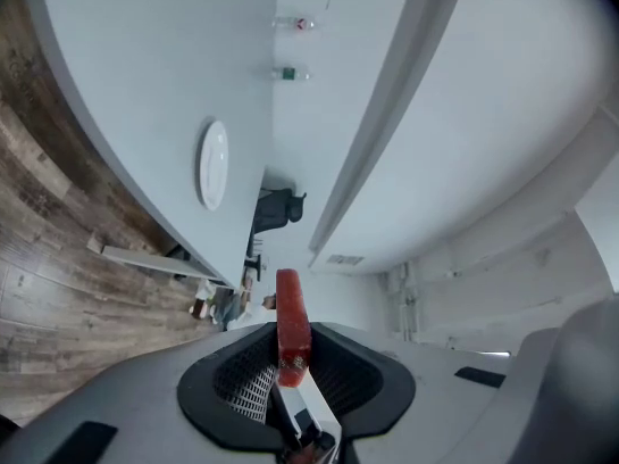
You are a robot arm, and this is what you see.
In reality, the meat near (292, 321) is 2 cm wide.
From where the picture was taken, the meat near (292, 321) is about 10 cm away.
